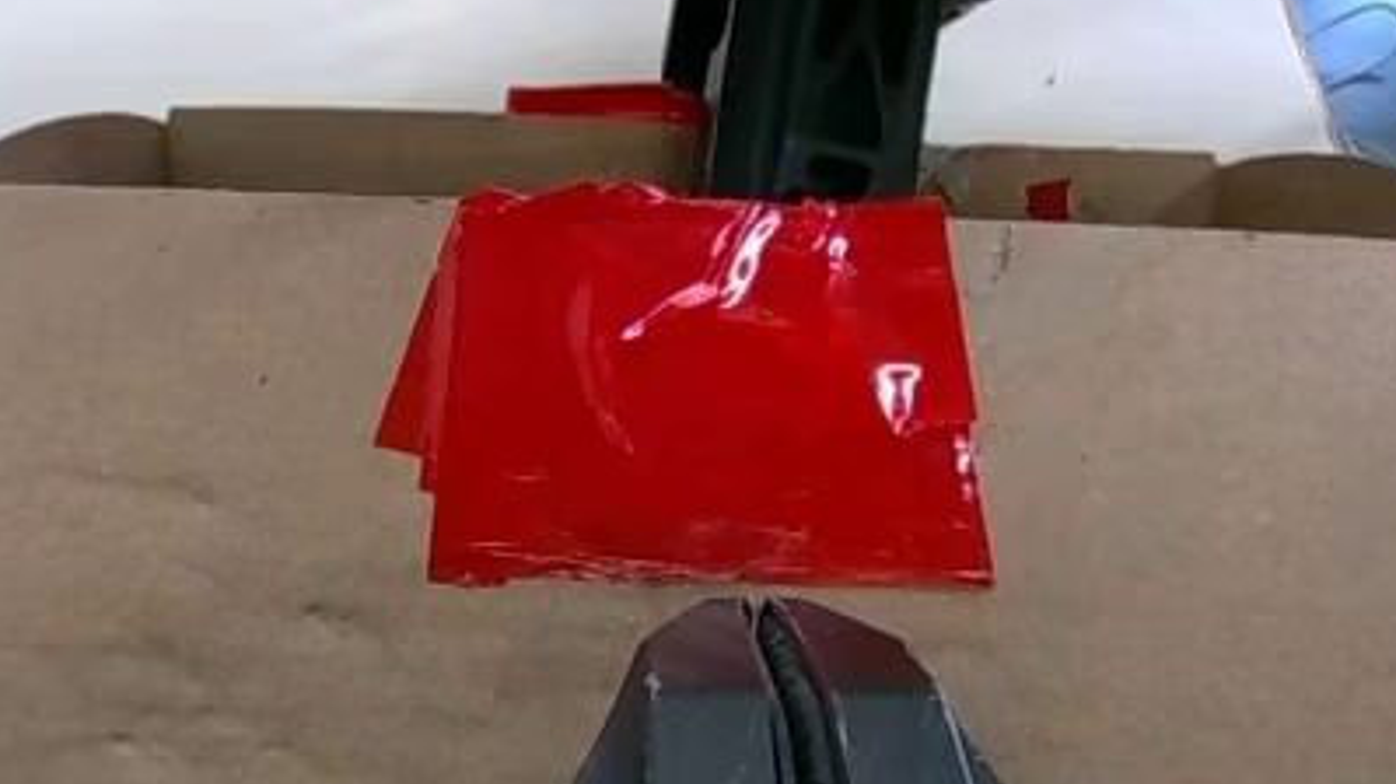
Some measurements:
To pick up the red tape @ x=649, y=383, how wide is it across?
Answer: It measures about 5.0 centimetres.
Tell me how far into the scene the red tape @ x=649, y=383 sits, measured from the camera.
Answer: About 11.8 centimetres.
